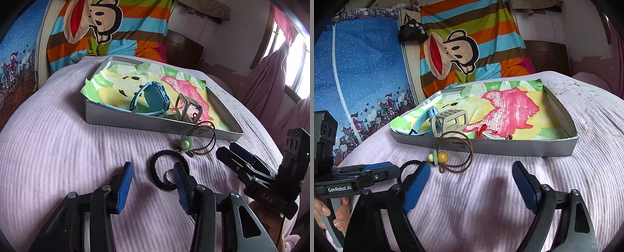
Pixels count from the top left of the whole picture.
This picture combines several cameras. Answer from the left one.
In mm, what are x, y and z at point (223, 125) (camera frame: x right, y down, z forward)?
(192, -27, 285)

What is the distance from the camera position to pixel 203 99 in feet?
1.14

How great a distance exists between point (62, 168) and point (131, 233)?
8.2 cm

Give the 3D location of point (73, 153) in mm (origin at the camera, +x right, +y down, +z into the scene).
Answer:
(-77, 17, 96)

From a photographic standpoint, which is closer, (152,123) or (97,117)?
(97,117)

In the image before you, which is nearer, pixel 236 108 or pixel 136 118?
pixel 136 118

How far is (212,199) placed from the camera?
61 mm

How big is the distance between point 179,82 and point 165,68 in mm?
61

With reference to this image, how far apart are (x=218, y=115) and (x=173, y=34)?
1.50m

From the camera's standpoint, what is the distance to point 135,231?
0.252ft

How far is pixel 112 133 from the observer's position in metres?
0.14

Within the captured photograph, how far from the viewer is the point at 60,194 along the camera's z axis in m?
0.07

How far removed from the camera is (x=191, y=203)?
64mm

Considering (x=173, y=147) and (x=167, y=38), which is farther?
(x=167, y=38)

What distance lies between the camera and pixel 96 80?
0.18 metres

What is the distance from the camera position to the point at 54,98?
0.382 feet

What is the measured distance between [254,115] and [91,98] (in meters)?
1.18

